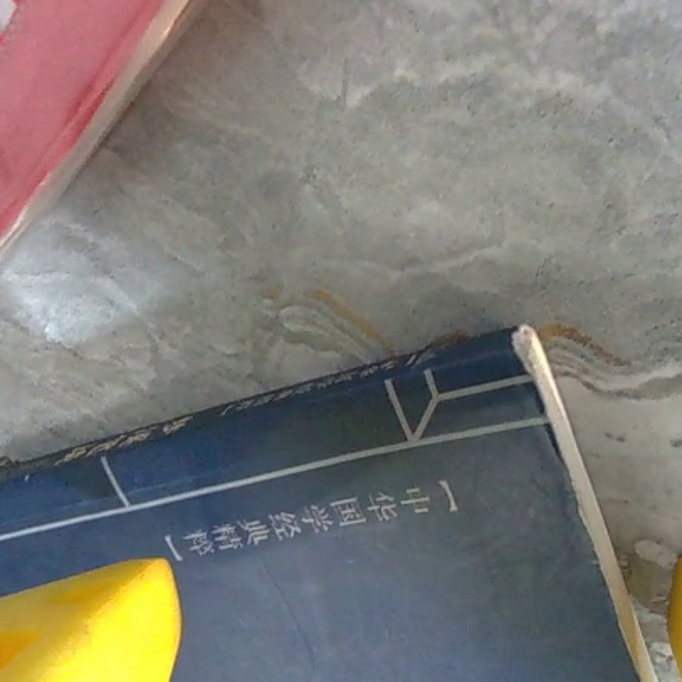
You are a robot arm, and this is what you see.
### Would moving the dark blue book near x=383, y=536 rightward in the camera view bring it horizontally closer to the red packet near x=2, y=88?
no

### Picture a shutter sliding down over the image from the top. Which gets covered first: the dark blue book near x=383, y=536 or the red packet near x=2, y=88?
the red packet

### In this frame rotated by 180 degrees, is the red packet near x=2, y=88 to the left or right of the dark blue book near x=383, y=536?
right

